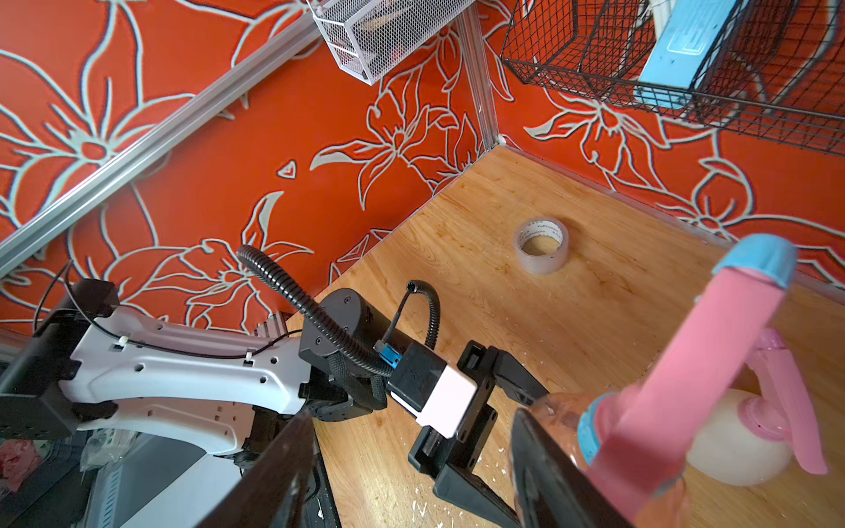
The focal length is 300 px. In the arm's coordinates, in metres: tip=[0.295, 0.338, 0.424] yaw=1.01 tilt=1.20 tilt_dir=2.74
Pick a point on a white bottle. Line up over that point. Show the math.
White bottle: at (732, 448)
Going straight down, the gripper lands at: (529, 503)
Offset right in the image ≈ 0.196 m
Offset up in the image ≈ 0.032 m
Image right, in the arm's axes = (cos(yaw), sin(yaw)) = (cos(1.01), sin(1.01)) = (0.532, 0.847)
Image up, in the arm's axes = (-sin(yaw), cos(yaw)) = (-0.847, 0.532)
Move = offset right × image right + offset up × image up = 0.196 × (0.532, 0.847) + 0.032 × (-0.847, 0.532) = (0.077, 0.183) m
New position = tip + move = (0.295, 0.338) + (0.077, 0.183) = (0.372, 0.521) m
Distance to move = √(0.077² + 0.183²) = 0.199 m
Lined up already (within 0.02 m)? 0.199 ≥ 0.02, so no
